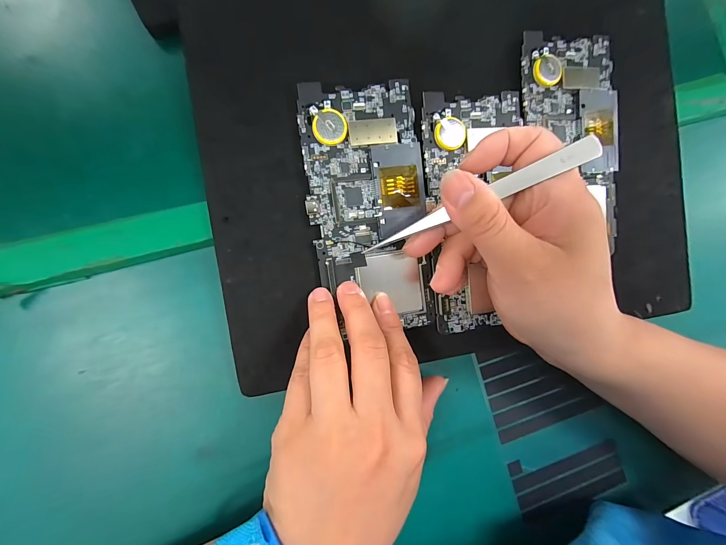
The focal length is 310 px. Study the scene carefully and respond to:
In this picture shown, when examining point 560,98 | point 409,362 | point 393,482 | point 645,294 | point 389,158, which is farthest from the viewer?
point 645,294

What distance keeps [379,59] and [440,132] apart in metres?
0.062

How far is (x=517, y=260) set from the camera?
14.2 cm

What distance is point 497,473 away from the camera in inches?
8.88

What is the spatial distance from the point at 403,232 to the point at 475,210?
0.136ft

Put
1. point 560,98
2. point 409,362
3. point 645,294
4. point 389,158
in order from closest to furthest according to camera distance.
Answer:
point 409,362 → point 389,158 → point 560,98 → point 645,294

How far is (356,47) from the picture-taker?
0.198 m

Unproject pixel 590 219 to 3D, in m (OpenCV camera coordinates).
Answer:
(0.102, -0.024, 0.138)

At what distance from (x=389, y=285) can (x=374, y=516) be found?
0.170 metres

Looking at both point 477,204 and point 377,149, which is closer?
point 477,204

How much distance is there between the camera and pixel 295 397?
0.503ft

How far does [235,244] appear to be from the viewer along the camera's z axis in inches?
7.31

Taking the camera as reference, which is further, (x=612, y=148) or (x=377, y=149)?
(x=612, y=148)

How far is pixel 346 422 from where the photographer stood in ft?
0.458

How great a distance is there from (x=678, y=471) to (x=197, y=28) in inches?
17.59

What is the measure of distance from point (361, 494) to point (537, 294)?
119mm

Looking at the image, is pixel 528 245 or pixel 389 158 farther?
pixel 389 158

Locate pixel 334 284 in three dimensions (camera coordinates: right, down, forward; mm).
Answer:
(-18, 8, 195)

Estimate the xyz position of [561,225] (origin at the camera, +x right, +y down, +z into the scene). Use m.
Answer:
(0.091, -0.022, 0.141)

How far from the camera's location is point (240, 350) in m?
0.193

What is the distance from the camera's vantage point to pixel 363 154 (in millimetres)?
191

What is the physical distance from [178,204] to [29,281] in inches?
3.40

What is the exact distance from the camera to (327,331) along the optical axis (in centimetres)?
16.4
